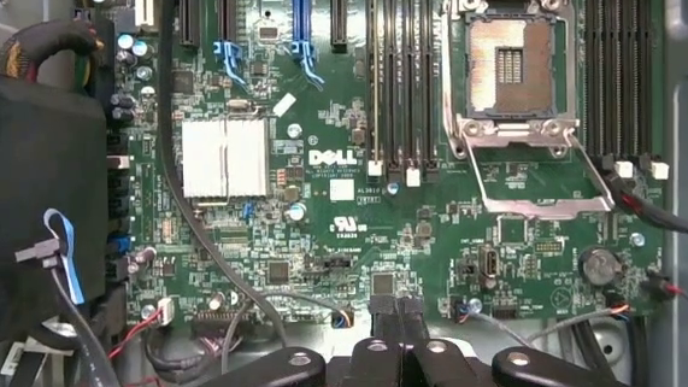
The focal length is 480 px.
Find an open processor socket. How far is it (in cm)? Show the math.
Pixel: (511, 65)
Edge pixels: (443, 111), (576, 84)
Apparent size = √((576 - 443)² + (111 - 84)²) = 136 px
Physical size ≈ 7.8 cm
Distance from the camera = focal length · physical size / apparent size = 480 · 7.8 / 136 = 27.5 cm
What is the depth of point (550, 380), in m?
0.093
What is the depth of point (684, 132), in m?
0.258
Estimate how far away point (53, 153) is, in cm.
19.5
